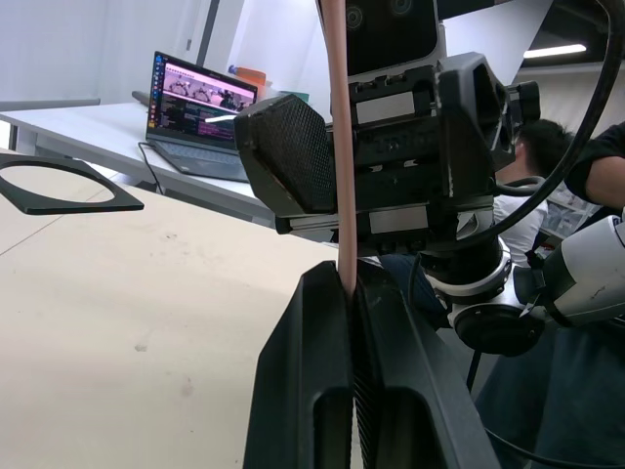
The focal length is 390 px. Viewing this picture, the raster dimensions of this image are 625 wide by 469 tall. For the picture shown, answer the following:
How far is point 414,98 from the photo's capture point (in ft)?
0.41

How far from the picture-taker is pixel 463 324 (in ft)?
1.03

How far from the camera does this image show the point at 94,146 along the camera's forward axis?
937 mm

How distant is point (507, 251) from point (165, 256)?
377mm

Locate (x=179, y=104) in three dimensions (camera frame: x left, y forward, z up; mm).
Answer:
(393, 1129, 381)

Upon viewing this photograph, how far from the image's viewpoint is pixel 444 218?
0.14 m

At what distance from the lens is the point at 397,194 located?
0.443ft

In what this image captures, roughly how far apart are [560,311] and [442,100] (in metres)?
0.28

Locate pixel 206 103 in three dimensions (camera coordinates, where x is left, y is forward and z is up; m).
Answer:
(0.328, 1.183, 0.401)

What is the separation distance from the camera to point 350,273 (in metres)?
0.08

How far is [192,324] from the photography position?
0.38 m

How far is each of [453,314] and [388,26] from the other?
0.25 m

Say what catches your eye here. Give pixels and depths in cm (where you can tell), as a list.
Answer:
- open laptop [195, 104]: 116.2 cm
- seated person [531, 162]

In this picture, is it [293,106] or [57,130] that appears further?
[57,130]

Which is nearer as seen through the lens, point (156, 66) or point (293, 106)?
point (293, 106)

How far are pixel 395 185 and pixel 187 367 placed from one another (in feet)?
0.86

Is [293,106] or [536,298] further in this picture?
[536,298]

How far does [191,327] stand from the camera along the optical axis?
0.37 metres
